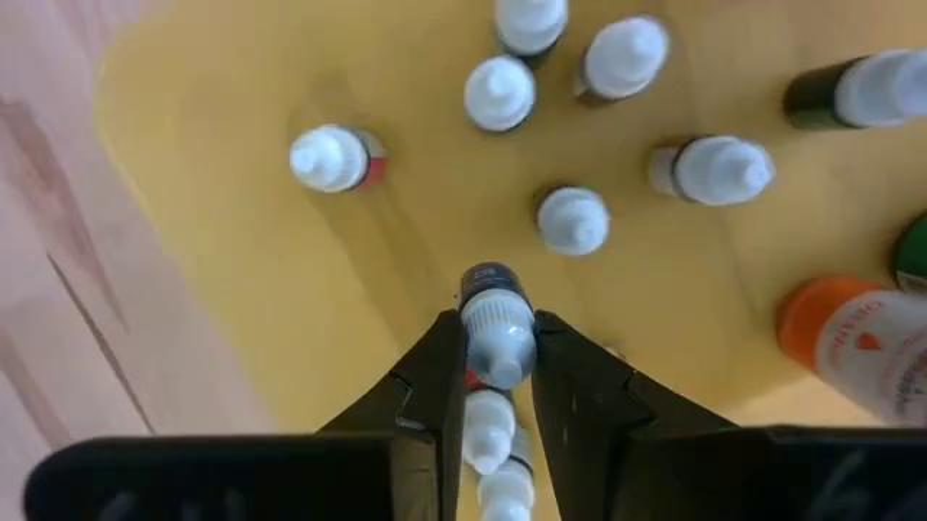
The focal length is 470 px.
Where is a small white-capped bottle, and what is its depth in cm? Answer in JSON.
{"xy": [336, 152], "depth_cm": 12.0}
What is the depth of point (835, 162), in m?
0.151
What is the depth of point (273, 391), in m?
0.180
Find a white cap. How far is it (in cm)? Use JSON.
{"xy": [571, 212], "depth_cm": 11.9}
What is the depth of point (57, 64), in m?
0.160
